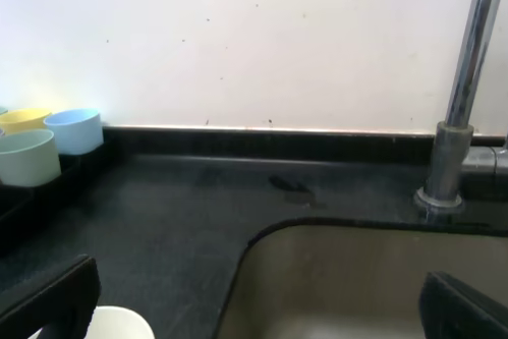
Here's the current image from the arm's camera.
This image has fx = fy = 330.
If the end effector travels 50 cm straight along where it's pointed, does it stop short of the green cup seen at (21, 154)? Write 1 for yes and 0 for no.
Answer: 0
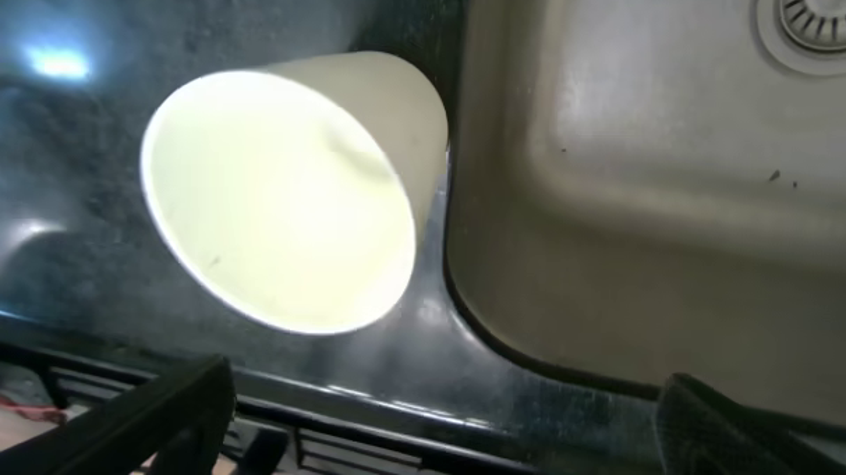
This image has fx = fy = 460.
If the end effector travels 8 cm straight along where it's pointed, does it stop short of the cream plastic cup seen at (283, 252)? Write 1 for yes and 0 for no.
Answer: 0
